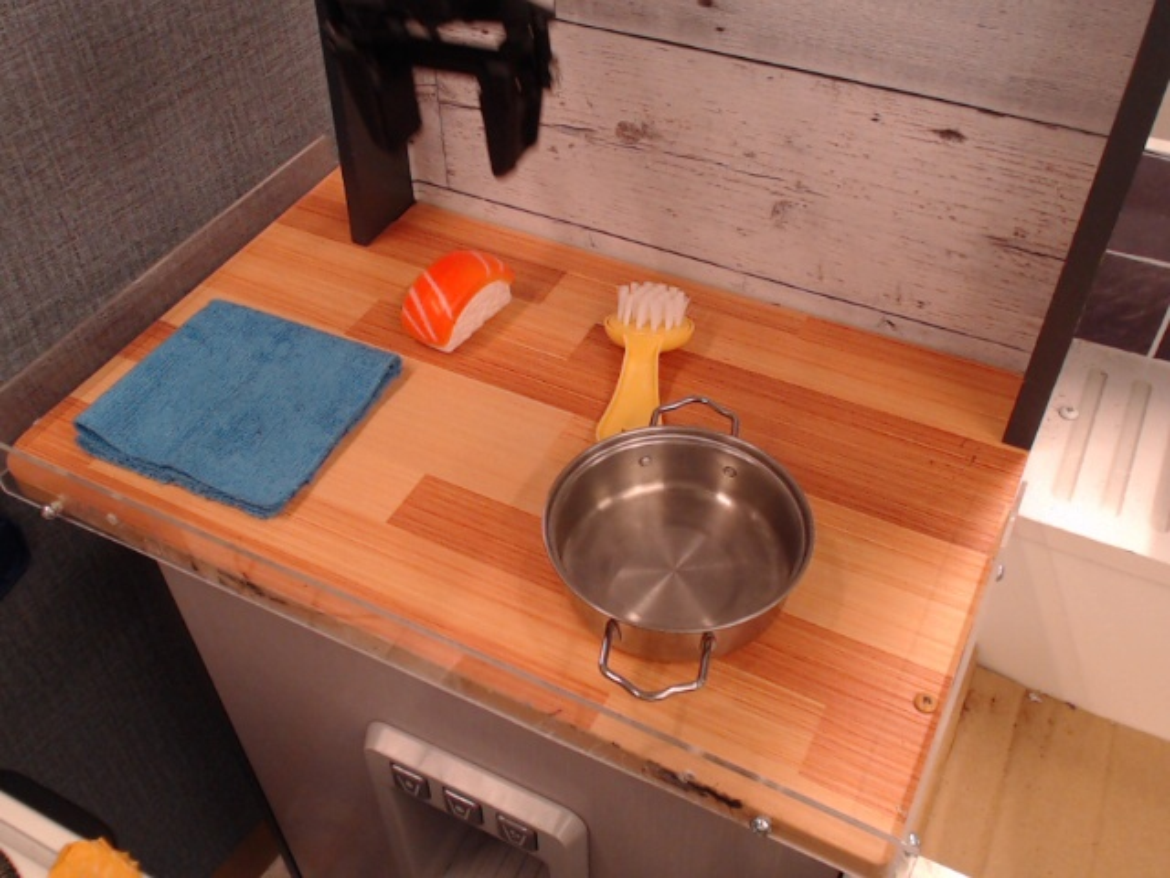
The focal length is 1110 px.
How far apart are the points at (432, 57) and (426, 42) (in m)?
0.007
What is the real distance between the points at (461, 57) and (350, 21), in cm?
5.1
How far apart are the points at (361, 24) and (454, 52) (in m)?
0.042
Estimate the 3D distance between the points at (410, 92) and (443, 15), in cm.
6.8
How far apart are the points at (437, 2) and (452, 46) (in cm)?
2.7
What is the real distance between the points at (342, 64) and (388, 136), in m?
0.035
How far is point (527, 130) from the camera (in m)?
0.460
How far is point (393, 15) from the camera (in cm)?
42.3
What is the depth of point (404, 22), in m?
0.421
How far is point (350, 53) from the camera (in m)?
0.443
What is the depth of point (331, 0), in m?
0.438
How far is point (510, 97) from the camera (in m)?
0.424
